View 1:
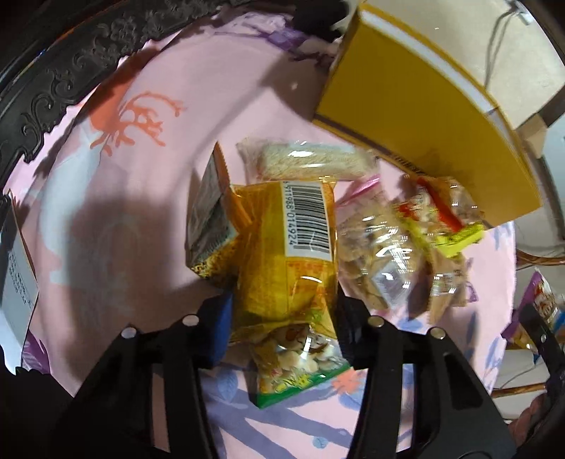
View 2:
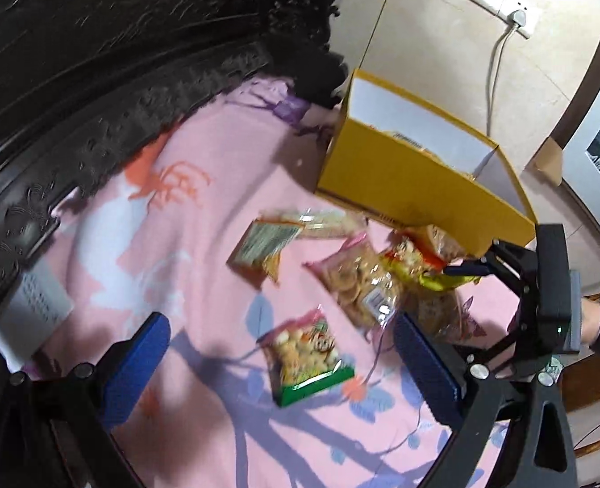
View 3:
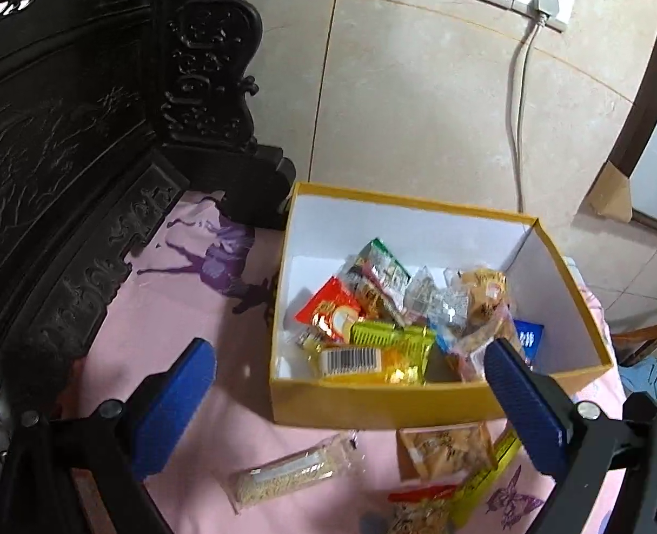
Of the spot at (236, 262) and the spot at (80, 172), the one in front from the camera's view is the spot at (80, 172).
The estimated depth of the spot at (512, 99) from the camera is 36 cm.
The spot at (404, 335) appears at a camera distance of 31 cm.
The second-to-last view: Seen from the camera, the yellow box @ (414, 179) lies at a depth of 29 cm.
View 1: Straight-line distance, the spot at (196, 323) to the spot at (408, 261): 15 cm.
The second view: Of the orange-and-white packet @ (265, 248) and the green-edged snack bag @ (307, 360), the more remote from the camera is the orange-and-white packet.
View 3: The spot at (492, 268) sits 45 cm from the camera.
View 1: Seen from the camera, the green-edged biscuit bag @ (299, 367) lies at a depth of 11 cm.
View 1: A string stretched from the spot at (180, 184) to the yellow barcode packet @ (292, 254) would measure 11 cm.
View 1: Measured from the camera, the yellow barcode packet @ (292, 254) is 10 cm away.
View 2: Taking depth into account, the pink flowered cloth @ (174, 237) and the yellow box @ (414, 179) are 26 cm apart.
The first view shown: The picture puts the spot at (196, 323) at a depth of 7 cm.
